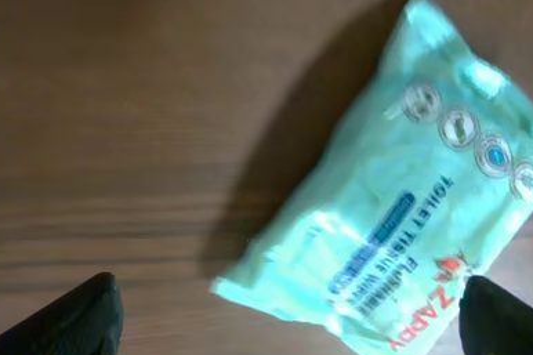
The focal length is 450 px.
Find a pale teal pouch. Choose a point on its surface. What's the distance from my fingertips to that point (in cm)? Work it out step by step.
Where the fingertips would meet: pixel (287, 299), depth ≈ 9.5 cm
Pale teal pouch: pixel (448, 156), depth ≈ 14.6 cm
Ahead = object depth - fingertip depth = 14.6 - 9.5 = 5.1 cm
Right of the fingertips ≈ 5.2 cm
Down from the fingertips ≈ -2.8 cm
Distance = √(ahead² + right² + down²) = √(5.1² + 5.2² + (-2.8)²) = 7.8 cm
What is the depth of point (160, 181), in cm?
16.2
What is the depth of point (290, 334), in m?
0.196
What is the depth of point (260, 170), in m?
0.170
